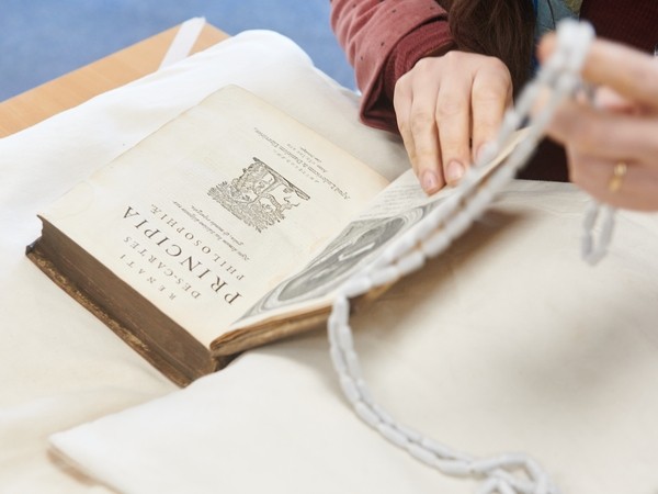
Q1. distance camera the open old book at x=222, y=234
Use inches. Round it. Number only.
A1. 31

